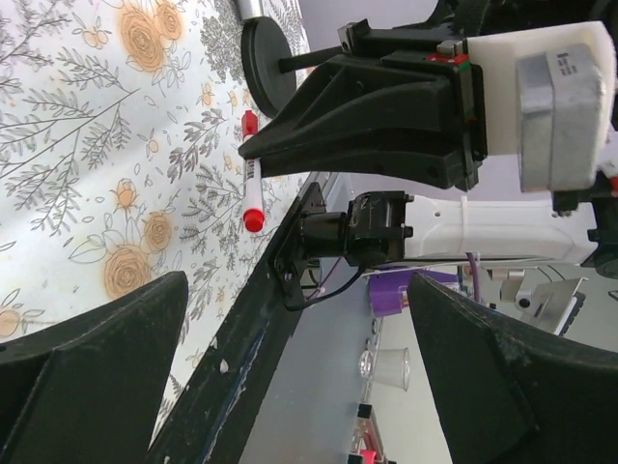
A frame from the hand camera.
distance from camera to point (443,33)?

178 mm

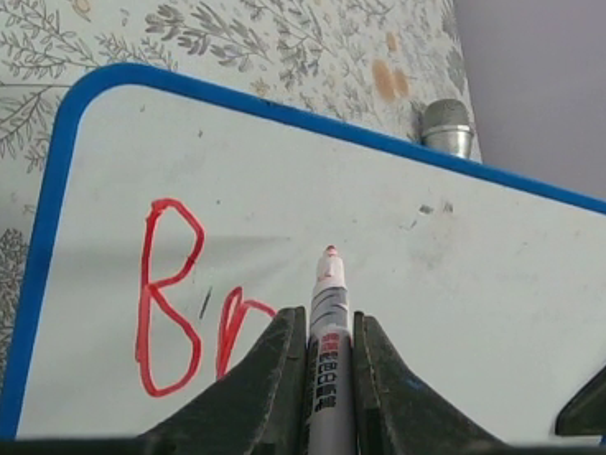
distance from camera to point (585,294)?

297 mm

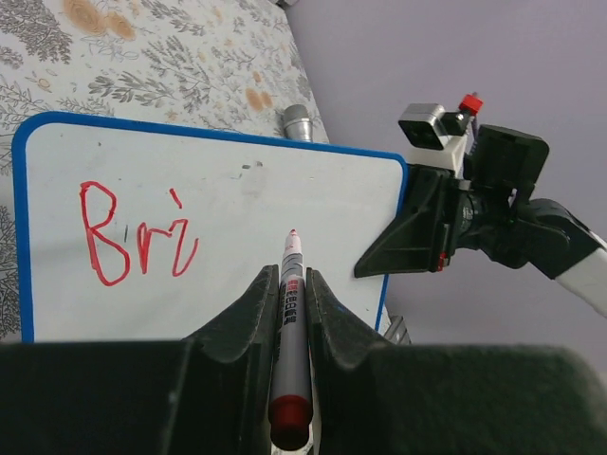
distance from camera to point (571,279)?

383 mm

